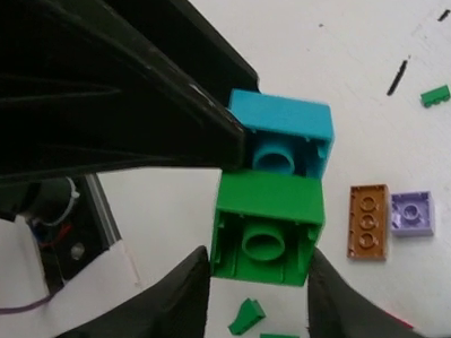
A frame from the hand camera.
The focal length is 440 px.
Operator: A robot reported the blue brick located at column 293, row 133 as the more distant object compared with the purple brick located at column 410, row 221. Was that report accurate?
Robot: no
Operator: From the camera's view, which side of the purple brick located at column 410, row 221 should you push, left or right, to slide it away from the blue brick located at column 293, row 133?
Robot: left
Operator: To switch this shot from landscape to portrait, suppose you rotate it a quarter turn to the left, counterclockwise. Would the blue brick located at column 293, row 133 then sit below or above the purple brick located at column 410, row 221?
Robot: below
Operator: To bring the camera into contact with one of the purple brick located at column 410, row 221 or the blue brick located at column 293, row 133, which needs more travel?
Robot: the purple brick
